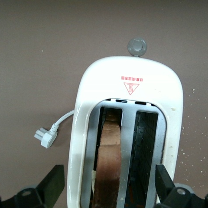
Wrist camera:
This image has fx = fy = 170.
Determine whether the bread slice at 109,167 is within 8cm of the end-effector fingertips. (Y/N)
Y
